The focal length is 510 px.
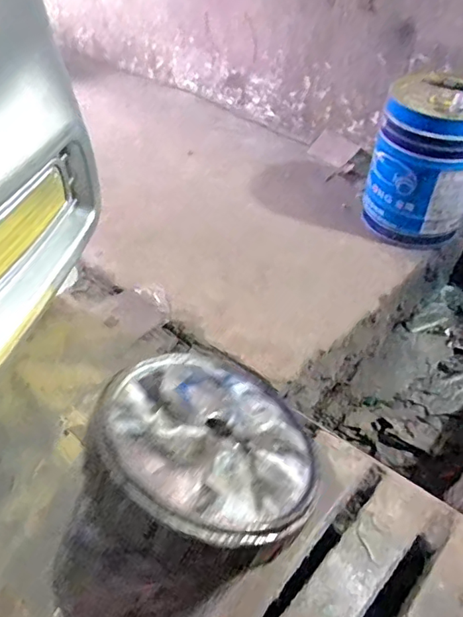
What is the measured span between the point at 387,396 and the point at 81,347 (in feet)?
2.558

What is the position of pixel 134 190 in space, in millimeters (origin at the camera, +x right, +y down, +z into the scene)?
(-257, -311, 1389)

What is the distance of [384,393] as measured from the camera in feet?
4.354

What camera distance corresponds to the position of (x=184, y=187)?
151.2 cm

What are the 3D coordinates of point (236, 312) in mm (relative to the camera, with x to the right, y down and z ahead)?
(13, 9, 1197)

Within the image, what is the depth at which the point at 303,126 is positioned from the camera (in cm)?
197.2

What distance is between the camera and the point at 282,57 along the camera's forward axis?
5.937 feet

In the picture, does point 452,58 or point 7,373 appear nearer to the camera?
point 7,373

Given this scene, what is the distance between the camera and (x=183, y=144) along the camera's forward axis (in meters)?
1.706

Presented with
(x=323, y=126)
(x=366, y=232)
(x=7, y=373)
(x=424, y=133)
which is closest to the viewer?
(x=7, y=373)

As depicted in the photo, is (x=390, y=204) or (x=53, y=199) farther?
(x=390, y=204)

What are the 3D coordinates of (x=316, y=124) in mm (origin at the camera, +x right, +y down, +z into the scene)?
(318, -687, 1954)

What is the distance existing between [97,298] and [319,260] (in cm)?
54.5

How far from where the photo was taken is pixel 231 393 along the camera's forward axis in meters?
0.234

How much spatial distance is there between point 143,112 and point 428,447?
4.677 ft

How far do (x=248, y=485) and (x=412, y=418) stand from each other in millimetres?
1163

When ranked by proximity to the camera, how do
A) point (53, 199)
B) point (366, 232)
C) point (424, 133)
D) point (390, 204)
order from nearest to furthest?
point (53, 199) < point (424, 133) < point (390, 204) < point (366, 232)

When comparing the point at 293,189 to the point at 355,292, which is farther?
the point at 293,189

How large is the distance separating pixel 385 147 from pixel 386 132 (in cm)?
3.7

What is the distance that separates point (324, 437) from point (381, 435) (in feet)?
1.067

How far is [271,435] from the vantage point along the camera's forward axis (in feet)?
0.724

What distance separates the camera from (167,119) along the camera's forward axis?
181.6cm

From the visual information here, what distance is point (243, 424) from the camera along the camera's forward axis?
0.716 ft
